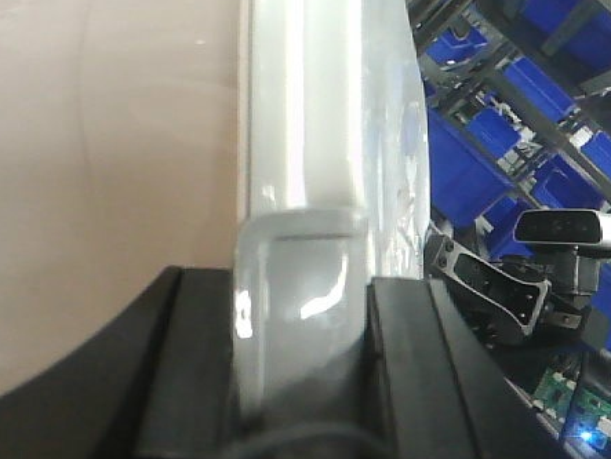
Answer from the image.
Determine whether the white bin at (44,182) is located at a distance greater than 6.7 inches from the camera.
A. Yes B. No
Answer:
B.
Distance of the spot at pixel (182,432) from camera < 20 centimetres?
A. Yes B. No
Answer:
A.
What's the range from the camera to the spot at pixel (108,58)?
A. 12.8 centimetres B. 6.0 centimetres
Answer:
A.
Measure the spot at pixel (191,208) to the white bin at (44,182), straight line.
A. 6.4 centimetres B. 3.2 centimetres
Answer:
B.
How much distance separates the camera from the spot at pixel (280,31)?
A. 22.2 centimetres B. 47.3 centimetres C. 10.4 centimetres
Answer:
C.
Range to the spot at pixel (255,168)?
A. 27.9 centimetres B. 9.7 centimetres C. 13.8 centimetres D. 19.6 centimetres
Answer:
B.
